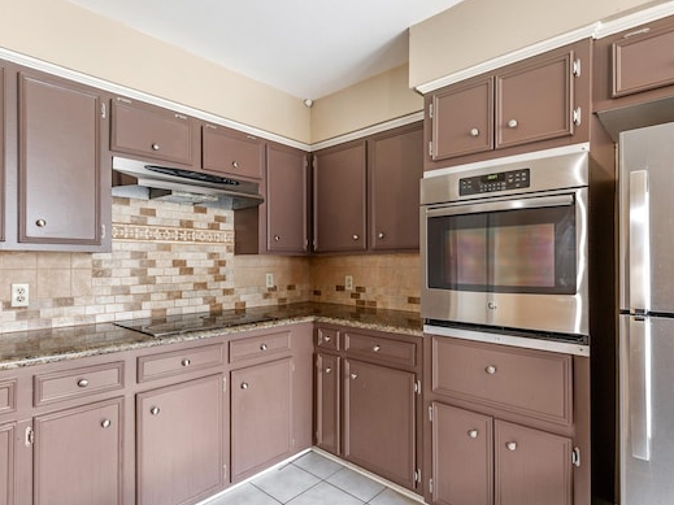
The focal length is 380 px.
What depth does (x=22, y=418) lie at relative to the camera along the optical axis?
1386 millimetres

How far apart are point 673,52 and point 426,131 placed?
3.12 feet

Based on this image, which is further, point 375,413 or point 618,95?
point 375,413

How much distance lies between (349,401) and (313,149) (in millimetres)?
1910

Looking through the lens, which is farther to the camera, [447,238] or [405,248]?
[405,248]

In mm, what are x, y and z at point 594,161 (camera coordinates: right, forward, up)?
(1067, 1675, 380)

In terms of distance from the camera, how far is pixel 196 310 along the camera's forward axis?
8.51ft

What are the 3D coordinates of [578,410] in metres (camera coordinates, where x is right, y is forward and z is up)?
(0.97, 1.61, -0.64)

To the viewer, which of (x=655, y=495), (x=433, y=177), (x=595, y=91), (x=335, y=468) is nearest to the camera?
(x=655, y=495)

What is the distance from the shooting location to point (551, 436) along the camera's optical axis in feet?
5.48

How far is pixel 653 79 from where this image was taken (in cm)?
151

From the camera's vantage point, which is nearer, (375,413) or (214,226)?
(375,413)

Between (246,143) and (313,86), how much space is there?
717mm

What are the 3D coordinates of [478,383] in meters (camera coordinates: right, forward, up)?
(0.67, 1.86, -0.62)

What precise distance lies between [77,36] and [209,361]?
1.80 metres

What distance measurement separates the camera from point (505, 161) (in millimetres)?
1808

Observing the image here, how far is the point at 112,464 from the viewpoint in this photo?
5.36ft

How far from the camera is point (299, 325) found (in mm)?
2509

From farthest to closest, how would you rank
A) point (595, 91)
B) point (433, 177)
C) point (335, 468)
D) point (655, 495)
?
1. point (335, 468)
2. point (433, 177)
3. point (595, 91)
4. point (655, 495)

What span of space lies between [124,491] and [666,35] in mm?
2898

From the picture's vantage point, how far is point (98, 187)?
6.15 ft

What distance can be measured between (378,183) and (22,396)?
220cm

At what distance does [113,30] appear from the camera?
1.96 m
